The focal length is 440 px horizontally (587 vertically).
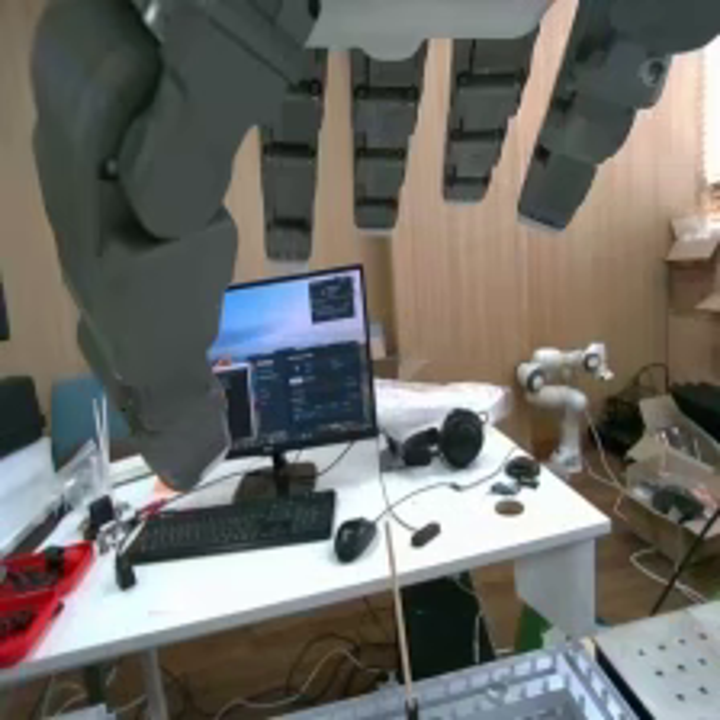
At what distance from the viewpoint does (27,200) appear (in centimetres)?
256.8

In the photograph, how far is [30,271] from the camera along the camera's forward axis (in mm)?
2607

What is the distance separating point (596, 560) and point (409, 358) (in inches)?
48.37

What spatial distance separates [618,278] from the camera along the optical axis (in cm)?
285.9

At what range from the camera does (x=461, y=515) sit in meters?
0.89

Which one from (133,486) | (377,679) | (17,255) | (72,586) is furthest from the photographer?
(17,255)

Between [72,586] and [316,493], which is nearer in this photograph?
[72,586]

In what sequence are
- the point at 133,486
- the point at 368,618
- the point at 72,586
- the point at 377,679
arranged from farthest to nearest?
the point at 368,618, the point at 377,679, the point at 133,486, the point at 72,586

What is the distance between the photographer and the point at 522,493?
933mm

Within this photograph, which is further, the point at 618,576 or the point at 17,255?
the point at 17,255

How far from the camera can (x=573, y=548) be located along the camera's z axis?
31.51 inches

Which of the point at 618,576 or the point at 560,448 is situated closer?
the point at 618,576

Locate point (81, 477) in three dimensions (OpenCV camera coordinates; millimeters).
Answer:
(-701, 222, 1084)

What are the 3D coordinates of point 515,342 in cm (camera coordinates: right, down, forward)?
(93.7, -7.6, 272.9)

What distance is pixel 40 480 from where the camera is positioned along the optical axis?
1198 mm

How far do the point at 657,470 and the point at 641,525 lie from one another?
8.30 inches

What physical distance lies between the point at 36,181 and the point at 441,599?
112.43 inches

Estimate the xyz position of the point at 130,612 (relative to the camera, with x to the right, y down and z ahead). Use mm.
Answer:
(-404, 330, 753)

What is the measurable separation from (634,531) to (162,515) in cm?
210.9

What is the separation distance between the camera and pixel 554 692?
44.2 cm

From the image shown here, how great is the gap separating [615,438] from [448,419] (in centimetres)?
223.7

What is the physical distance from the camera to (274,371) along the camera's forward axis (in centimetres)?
108.3

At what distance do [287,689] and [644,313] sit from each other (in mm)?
2770
